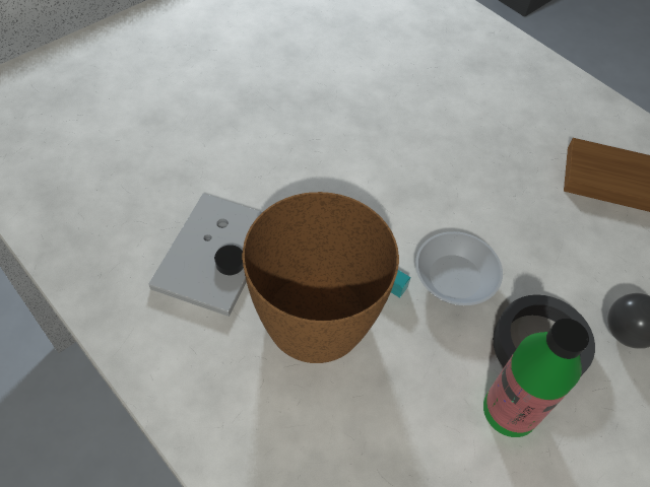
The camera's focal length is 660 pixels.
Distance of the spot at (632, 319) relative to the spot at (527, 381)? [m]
0.187
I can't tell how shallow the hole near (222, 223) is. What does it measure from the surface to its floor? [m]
0.008
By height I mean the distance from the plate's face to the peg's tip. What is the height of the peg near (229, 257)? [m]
0.011
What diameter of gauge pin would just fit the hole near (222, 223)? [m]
0.014
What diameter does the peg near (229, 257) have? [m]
0.033
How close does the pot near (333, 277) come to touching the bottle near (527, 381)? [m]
0.122
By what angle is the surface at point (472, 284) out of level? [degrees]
0
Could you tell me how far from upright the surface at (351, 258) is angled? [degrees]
11
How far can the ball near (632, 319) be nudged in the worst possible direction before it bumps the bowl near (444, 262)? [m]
0.116
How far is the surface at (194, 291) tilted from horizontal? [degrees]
0
